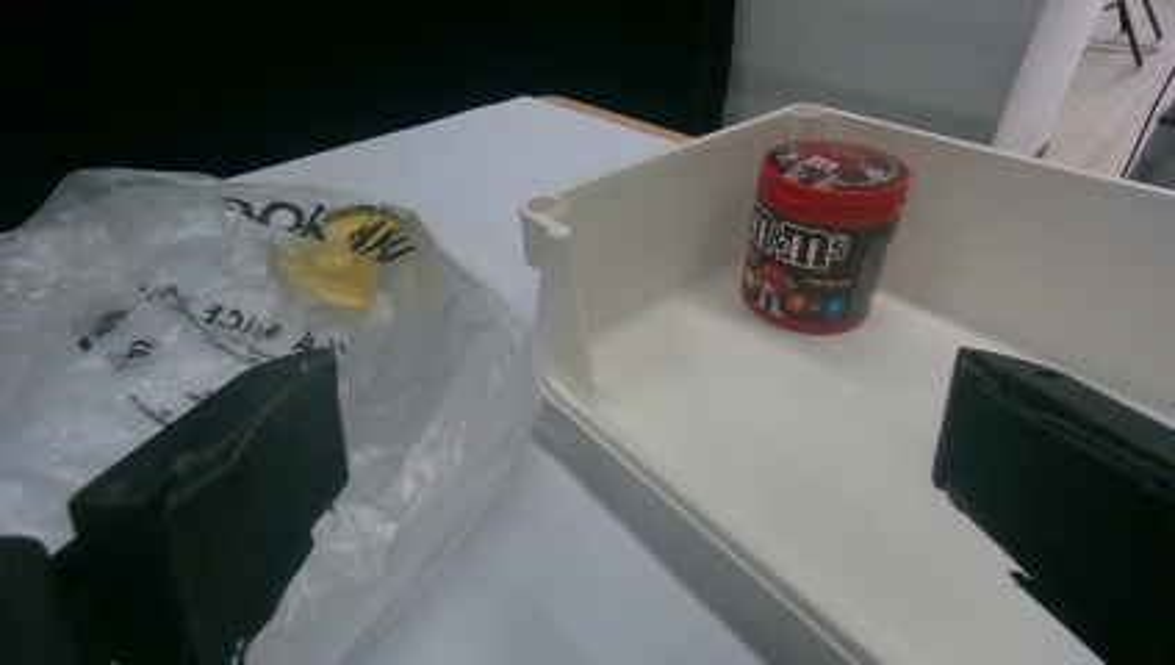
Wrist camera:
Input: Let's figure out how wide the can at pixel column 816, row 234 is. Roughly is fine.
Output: 6 centimetres
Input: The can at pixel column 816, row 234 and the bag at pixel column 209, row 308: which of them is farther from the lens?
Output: the bag
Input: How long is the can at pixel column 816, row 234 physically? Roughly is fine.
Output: 9 centimetres
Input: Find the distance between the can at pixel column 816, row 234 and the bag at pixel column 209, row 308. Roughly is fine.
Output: 31 centimetres
